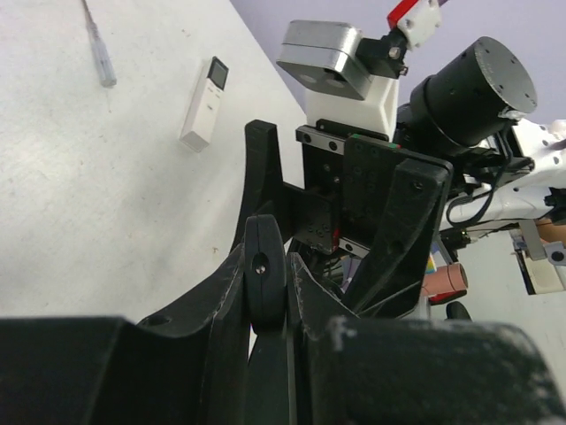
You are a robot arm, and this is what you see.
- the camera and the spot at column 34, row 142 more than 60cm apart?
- No
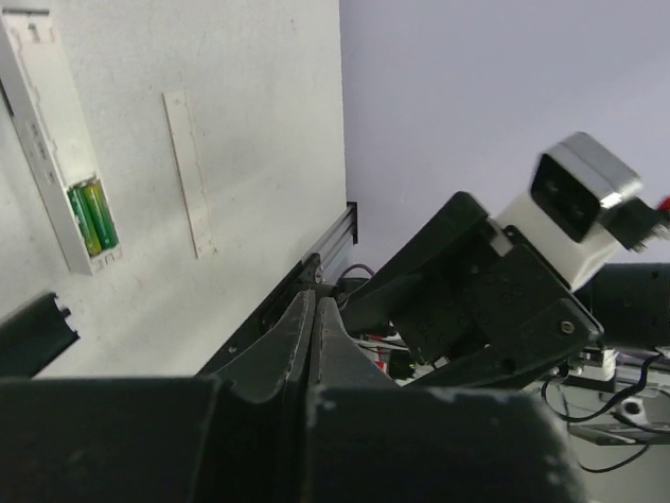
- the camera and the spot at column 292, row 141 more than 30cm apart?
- Yes
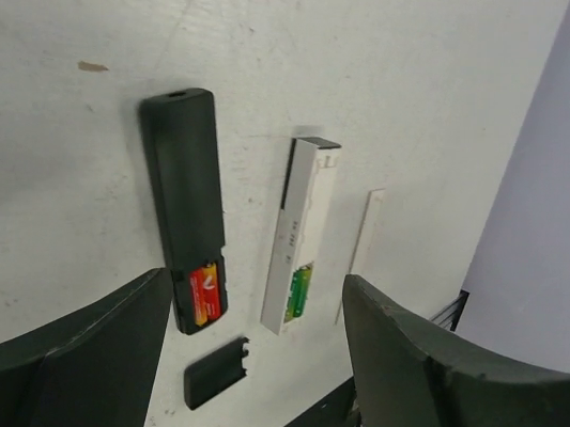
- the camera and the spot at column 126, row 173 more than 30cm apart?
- No
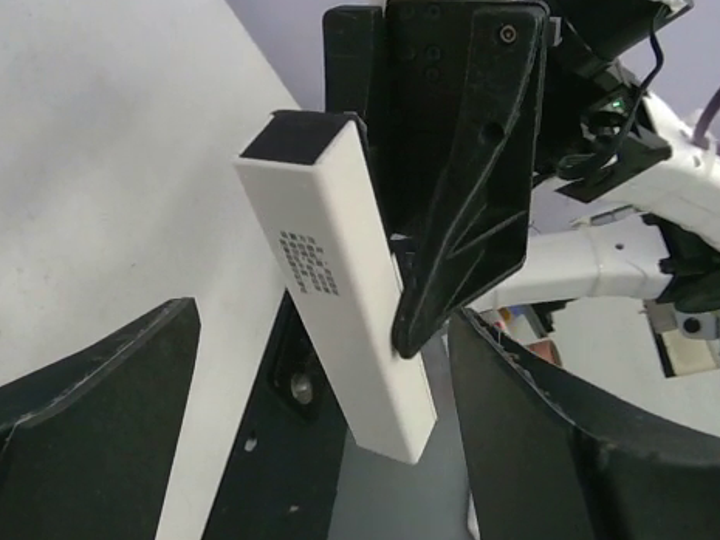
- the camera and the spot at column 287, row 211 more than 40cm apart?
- No
